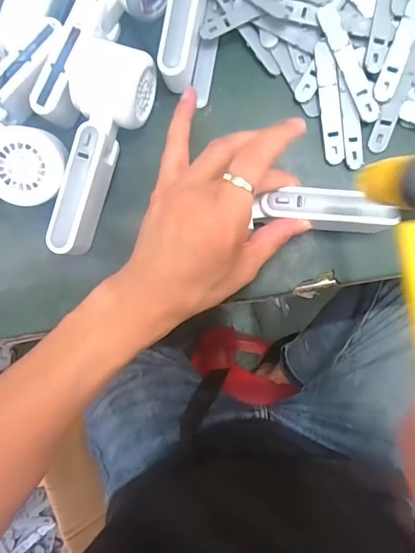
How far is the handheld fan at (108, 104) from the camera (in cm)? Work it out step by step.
Opposite edges: (110, 41), (81, 254)
True size ≈ 17.4 cm
Apparent size = sqrt((110 - 81)^2 + (254 - 41)^2) = 215 px
Focal length ≈ 410 px
Distance from the camera = focal length * true size / apparent size = 410 * 17.4 / 215 = 33.2 cm
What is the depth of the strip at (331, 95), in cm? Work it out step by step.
Opposite edges: (323, 41), (335, 165)
True size ≈ 10.1 cm
Apparent size = sqrt((335 - 323)^2 + (165 - 41)^2) = 125 px
Distance from the camera = focal length * true size / apparent size = 410 * 10.1 / 125 = 33.1 cm
